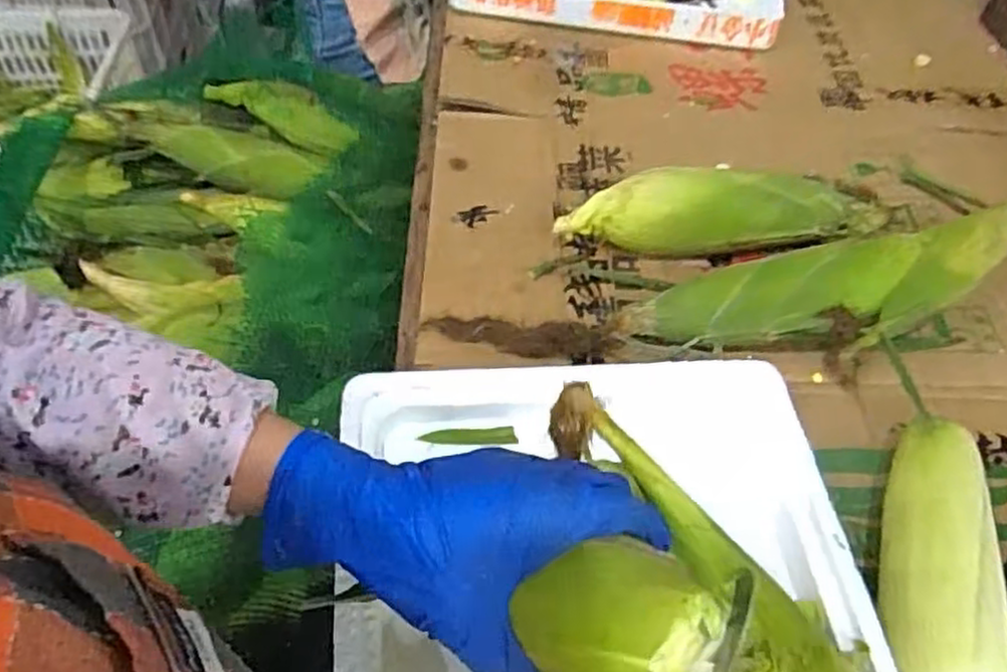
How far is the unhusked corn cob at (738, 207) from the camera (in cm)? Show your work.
Edge pixels: (553, 221), (886, 219)
True size ≈ 28.3 cm
Size in the image = √((886 − 553)² + (221 − 219)²) = 333 px
Focal length ≈ 740 px
Distance from the camera = focal length × true size ÷ size in the image = 740 × 28.3 ÷ 333 = 62.9 cm
